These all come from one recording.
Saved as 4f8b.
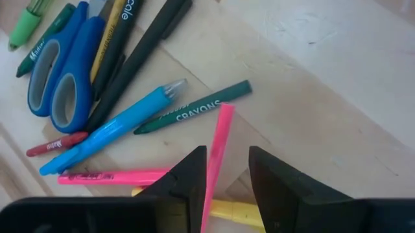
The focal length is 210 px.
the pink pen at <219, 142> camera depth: 5 inches
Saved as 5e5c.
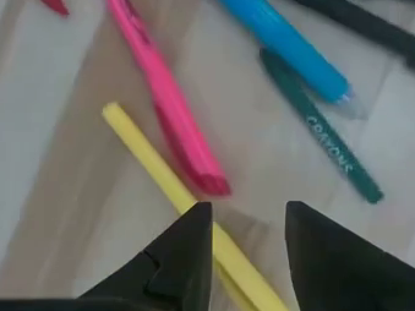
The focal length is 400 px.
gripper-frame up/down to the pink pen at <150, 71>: 1 inch up
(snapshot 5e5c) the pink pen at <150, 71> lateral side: left
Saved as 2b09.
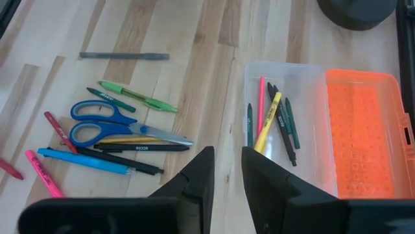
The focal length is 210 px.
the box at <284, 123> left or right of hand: right
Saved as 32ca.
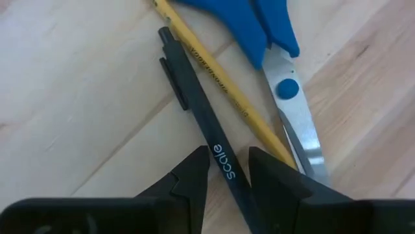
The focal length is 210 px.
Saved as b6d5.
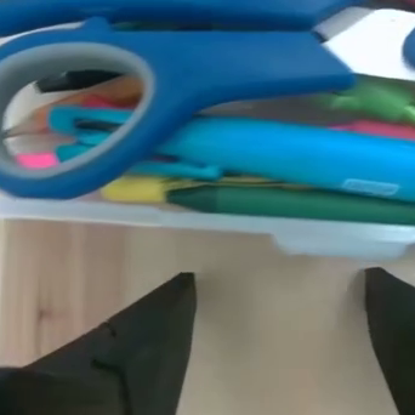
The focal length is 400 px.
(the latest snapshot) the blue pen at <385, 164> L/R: right
